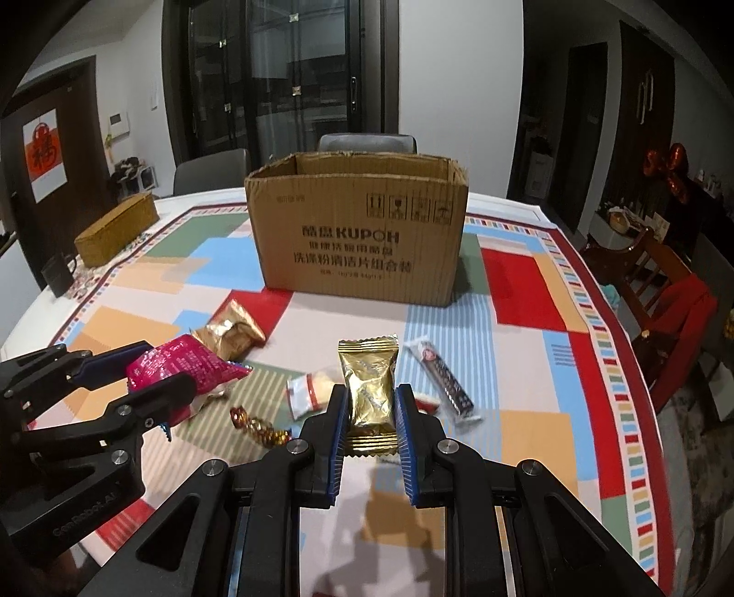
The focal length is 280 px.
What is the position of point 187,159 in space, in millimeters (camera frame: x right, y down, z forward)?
(-1331, -1137, 1493)

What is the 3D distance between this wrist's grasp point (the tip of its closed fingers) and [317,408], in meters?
0.122

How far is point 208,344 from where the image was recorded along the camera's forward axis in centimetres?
25.4

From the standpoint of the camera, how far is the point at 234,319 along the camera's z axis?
268mm

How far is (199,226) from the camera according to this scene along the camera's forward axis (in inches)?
21.87

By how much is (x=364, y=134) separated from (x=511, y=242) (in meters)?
0.727

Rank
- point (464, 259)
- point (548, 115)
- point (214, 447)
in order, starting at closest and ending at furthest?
point (214, 447) < point (464, 259) < point (548, 115)

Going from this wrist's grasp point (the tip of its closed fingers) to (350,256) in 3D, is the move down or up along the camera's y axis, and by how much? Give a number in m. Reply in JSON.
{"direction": "up", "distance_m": 0.100}

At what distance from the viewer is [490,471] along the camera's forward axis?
6.9cm

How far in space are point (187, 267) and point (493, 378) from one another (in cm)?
49.4

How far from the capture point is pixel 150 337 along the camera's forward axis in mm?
296

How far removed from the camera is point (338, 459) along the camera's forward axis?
0.258 feet

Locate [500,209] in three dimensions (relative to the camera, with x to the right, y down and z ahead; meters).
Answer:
(0.307, -0.255, 0.591)

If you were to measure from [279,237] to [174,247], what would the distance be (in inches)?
14.58

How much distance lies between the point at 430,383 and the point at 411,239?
140mm

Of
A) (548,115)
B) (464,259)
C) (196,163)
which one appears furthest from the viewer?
(548,115)

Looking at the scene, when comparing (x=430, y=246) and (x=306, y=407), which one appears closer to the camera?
(x=306, y=407)

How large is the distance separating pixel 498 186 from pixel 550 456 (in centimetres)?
142.3

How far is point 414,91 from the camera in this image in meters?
1.017

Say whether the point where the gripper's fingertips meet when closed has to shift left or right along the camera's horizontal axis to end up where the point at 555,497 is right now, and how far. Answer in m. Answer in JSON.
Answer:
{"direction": "right", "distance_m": 0.046}

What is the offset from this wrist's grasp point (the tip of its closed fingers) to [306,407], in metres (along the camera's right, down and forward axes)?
(-0.057, 0.041, 0.101)

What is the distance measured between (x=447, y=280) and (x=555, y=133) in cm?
357.7

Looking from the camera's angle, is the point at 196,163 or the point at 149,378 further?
the point at 196,163

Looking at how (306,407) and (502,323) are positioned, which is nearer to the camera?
(306,407)

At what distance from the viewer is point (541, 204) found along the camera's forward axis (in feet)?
8.948

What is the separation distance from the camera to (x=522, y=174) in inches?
108.13

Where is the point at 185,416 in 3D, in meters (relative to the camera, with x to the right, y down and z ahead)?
(-0.098, 0.053, 0.119)
